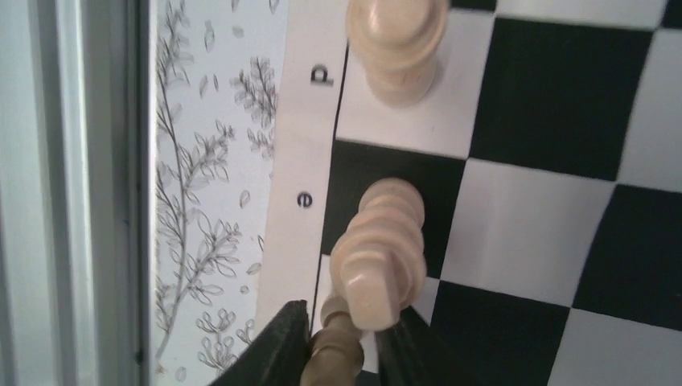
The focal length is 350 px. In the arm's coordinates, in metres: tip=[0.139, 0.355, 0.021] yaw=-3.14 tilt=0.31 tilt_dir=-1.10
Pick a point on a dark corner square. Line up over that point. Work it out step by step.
Dark corner square: pixel (562, 67)
Spot straight below the gripper: (349, 318)
Offset right in the picture ~ 0.053 m
Offset up in the picture ~ 0.066 m
Picture right, in the arm's axes = (cos(yaw), sin(yaw)) = (cos(-3.14), sin(-3.14)) = (-1.000, -0.002)
Picture up, in the arm's axes = (-sin(yaw), cos(yaw)) = (0.002, -1.000)
Move = offset right * picture right + offset up * picture up = 0.053 * (-1.000, -0.002) + 0.066 * (0.002, -1.000) = (-0.053, -0.066) m
Target = tip + move = (0.139, 0.355) + (-0.053, -0.066) = (0.086, 0.289) m
Distance to move = sqrt((-0.053)**2 + (-0.066)**2) = 0.085 m
Lined up before the move (within 0.02 m)? 0.085 >= 0.02, so no
